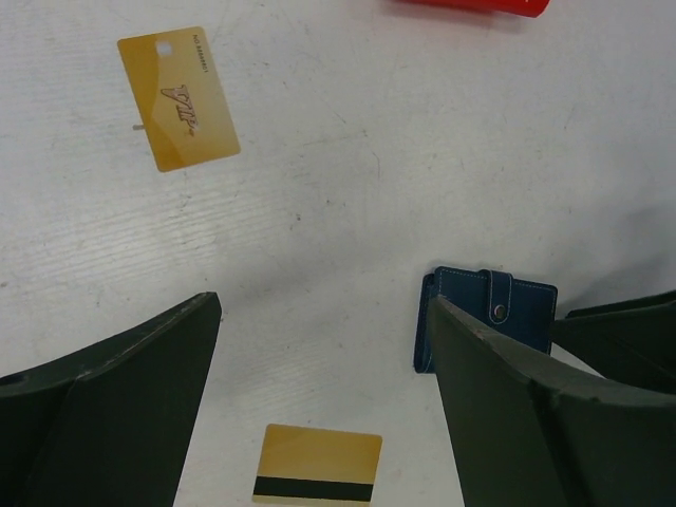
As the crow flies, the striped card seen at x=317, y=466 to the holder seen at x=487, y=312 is 16.2 centimeters.
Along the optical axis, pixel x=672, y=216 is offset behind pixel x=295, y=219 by 8.5 centimeters.
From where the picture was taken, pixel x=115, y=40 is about 25.4 centimeters away.
